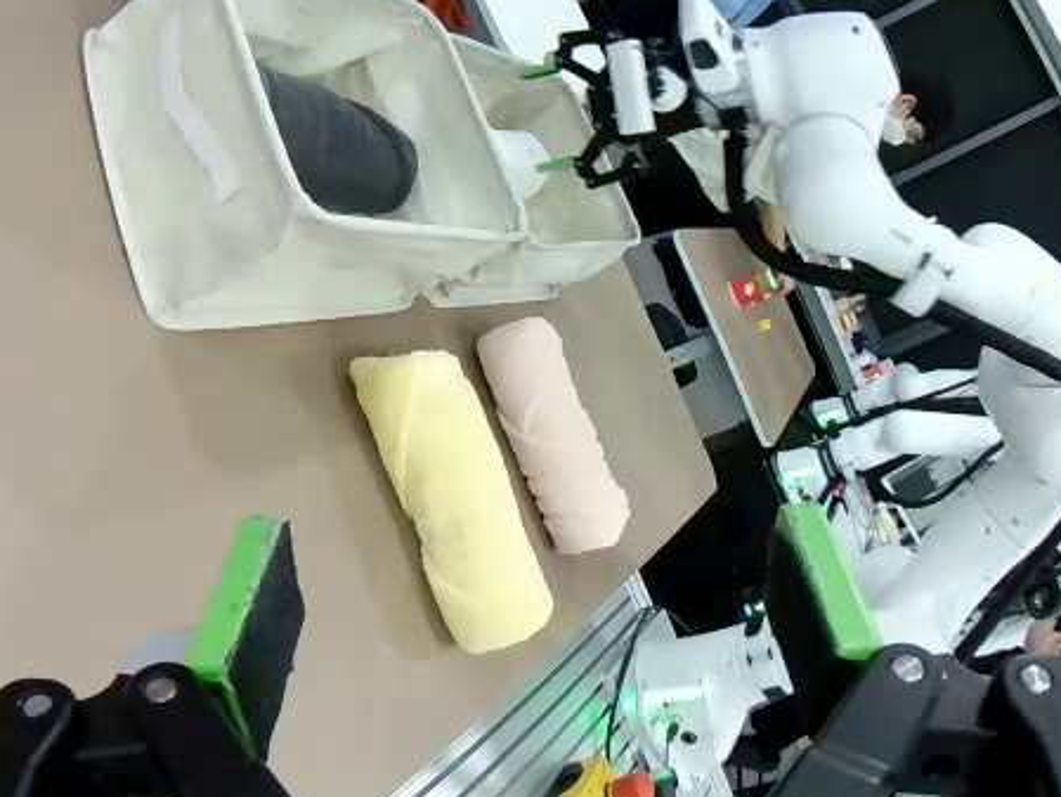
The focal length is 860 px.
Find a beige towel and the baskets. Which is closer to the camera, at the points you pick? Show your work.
Beige towel: pixel (551, 457), depth ≈ 73.6 cm
Baskets: pixel (239, 185), depth ≈ 44.8 cm
Compare the depths: 44.8 < 73.6
Closer to the camera: baskets
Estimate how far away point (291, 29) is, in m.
0.609
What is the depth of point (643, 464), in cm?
99.8
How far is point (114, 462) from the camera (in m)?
0.414
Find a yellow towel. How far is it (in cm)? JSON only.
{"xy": [457, 507], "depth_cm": 56.9}
